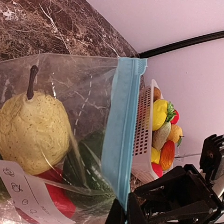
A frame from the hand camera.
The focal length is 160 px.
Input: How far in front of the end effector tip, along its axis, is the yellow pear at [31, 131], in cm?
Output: 6.1 cm
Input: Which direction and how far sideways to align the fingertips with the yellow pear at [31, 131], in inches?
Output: Left: 3.7 in
